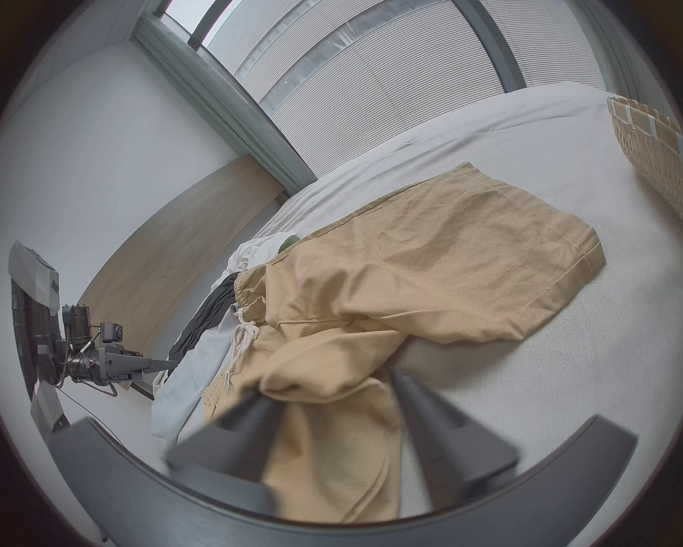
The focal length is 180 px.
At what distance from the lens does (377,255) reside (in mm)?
208

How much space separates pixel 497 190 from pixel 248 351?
34.4 cm

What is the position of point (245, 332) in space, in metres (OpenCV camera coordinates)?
(-0.136, 0.083, 0.238)

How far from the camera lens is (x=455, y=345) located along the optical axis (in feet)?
0.33

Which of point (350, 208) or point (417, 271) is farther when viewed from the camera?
point (350, 208)

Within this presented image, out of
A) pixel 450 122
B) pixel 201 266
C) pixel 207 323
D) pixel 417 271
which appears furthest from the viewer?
pixel 201 266

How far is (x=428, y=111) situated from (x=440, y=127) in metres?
0.52

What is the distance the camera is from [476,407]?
70mm

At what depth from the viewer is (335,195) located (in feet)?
1.65

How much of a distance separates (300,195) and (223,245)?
52.3 cm

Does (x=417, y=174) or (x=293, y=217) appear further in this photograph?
(x=293, y=217)

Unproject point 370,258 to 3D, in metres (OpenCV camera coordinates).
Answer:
(0.034, -0.018, 0.212)

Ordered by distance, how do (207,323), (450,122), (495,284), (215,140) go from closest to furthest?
(495,284) < (207,323) < (450,122) < (215,140)

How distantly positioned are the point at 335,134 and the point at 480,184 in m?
1.16

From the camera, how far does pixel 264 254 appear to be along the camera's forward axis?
446mm

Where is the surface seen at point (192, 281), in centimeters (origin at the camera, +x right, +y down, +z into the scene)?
(-70.6, 3.5, 73.4)

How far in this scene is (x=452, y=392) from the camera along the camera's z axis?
0.273 ft

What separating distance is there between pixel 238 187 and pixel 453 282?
4.195 feet

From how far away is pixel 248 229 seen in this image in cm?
108.1

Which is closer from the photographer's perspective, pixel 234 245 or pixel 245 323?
pixel 245 323

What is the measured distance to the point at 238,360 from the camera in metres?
0.21

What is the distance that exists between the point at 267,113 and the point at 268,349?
4.938 ft

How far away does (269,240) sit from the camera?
48.9 cm
